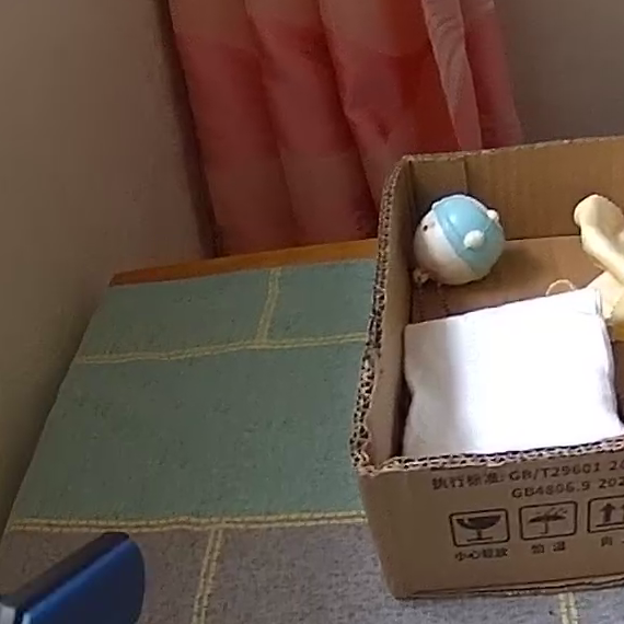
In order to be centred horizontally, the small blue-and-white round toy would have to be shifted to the left.
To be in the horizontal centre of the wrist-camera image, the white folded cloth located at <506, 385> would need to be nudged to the left.
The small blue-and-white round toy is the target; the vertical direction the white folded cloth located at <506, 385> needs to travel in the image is up.
